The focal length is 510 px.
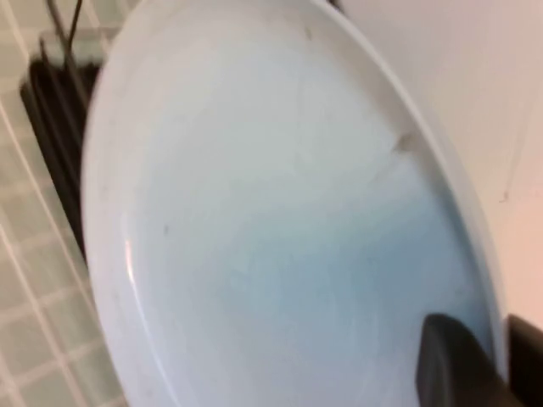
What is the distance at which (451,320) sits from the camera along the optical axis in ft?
0.36

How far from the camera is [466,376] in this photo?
85mm

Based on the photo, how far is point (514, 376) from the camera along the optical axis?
0.10 m

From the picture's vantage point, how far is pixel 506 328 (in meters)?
0.10

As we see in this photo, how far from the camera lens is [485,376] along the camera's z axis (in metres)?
0.09

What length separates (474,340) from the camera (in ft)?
0.32

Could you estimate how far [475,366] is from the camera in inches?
3.49

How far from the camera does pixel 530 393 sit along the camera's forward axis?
0.315ft
